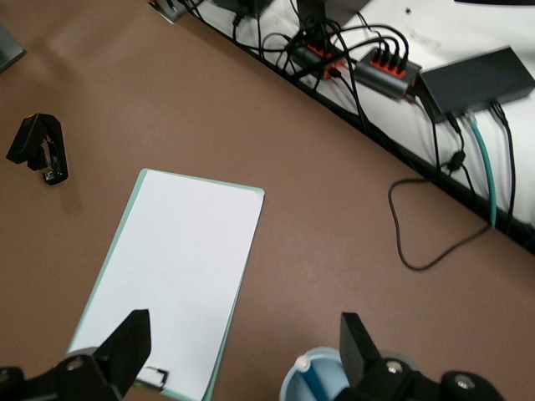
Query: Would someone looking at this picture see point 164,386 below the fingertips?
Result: Yes
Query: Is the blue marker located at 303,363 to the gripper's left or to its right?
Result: Right
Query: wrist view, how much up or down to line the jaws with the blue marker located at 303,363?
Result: Down: 11.0cm
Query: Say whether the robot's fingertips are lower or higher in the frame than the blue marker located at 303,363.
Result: Higher
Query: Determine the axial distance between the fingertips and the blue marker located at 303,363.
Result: Approx. 13.0cm
